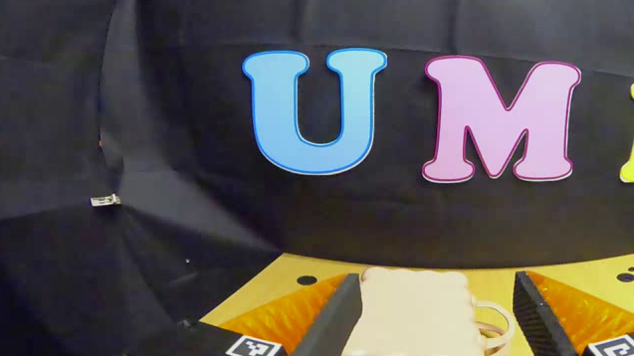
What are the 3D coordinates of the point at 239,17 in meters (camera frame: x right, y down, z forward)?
(-0.245, -0.448, 0.744)

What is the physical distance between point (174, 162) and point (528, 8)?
1.045m

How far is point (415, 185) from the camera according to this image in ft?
2.404

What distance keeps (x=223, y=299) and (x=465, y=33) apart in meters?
1.076

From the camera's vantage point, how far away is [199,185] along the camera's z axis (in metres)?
0.924

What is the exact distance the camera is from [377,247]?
840mm

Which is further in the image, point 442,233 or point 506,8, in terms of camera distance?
point 442,233

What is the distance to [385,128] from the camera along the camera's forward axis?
710 millimetres

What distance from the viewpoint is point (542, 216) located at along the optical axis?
658 mm

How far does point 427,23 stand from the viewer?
60.6 centimetres

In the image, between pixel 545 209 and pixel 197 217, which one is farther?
pixel 197 217

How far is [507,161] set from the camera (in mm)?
639

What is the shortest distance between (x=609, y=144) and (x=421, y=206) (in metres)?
0.516

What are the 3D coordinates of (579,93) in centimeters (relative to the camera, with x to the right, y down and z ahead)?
(59.1, -21.2, 53.3)

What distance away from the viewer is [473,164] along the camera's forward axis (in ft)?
2.208

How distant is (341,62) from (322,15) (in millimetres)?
143

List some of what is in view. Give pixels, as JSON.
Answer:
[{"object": "small pink suitcase", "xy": [412, 338]}]
